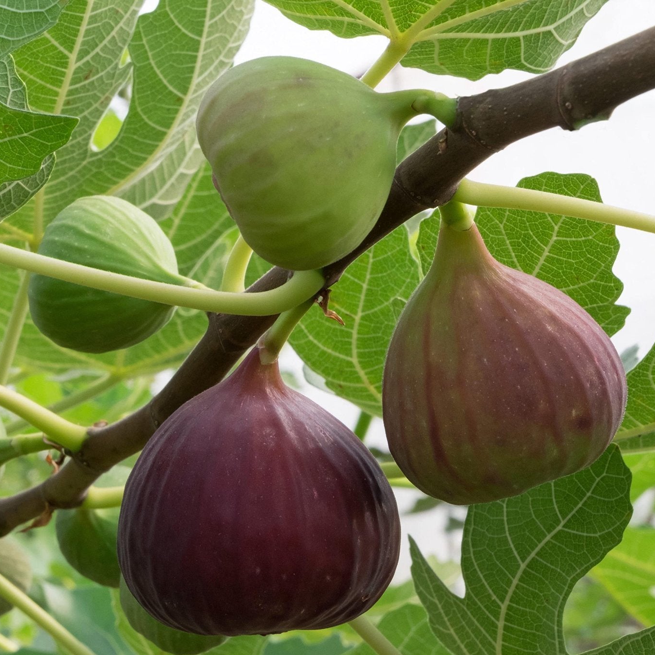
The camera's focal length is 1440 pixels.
A gripper closing on the ripe purple fig near column 496, row 378 needs an opening of about 0.047 m.
The reddish purple fig near column 256, row 513 measures 0.055 m across.
